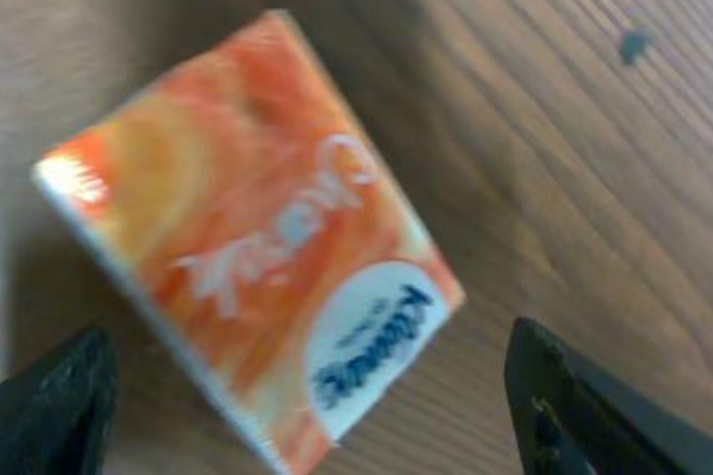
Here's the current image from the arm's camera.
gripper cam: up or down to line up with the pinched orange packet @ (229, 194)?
up
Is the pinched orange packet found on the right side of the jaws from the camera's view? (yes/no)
No
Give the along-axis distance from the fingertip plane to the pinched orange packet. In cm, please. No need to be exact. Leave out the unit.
1
